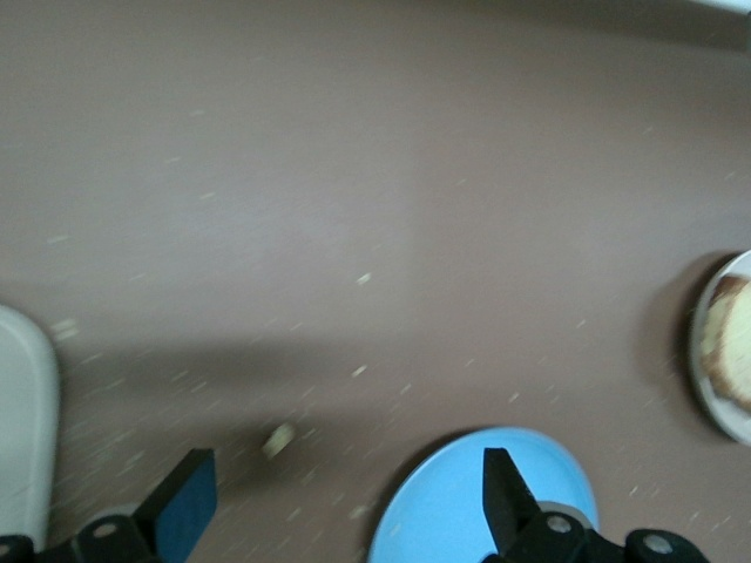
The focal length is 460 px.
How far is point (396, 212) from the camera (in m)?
0.36
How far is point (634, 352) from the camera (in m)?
0.42
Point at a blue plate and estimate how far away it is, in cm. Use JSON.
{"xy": [434, 522], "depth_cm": 35.9}
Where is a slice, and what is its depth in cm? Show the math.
Position in the image: (725, 340)
Edge pixels: (725, 277), (725, 397)
Size in the image = 397 − 277 = 120 px
Real size ≈ 10.9 cm
Distance from the camera = focal length × real size / size in the image = 460 × 10.9 / 120 = 41.8 cm
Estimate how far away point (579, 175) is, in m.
0.41
